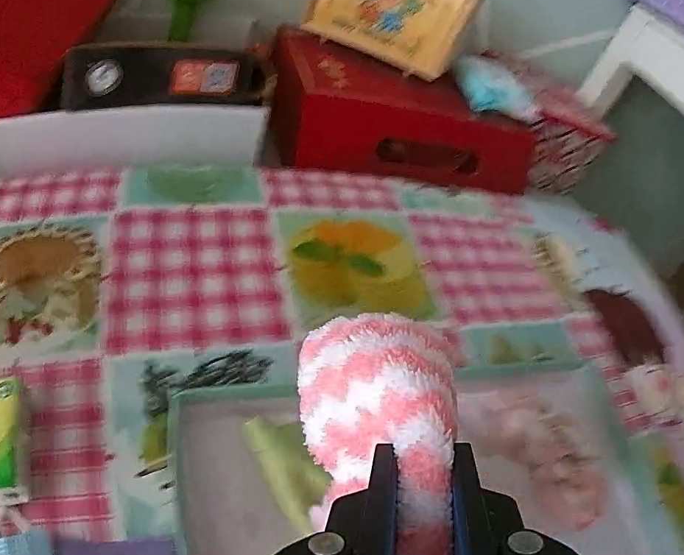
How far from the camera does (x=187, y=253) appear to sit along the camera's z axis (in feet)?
1.013

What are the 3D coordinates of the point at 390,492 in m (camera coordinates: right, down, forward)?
(0.009, 0.046, 0.088)

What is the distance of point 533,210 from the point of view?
48.8cm

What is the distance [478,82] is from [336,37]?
0.647 ft

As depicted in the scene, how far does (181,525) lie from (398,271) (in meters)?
0.244

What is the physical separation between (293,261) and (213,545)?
202 millimetres

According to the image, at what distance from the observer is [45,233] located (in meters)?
0.285

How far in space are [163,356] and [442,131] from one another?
409 mm

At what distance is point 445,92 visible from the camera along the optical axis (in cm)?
55.5

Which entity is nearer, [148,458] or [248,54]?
[148,458]

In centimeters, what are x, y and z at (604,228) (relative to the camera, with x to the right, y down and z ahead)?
(34.3, -7.5, 52.5)

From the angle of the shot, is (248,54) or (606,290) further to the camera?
(606,290)

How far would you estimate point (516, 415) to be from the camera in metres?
0.263

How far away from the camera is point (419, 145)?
1.690ft

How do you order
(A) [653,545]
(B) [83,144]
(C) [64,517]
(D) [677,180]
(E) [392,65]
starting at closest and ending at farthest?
1. (C) [64,517]
2. (A) [653,545]
3. (B) [83,144]
4. (E) [392,65]
5. (D) [677,180]

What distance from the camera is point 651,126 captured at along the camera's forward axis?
0.881 meters

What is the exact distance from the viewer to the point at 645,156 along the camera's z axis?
958 millimetres
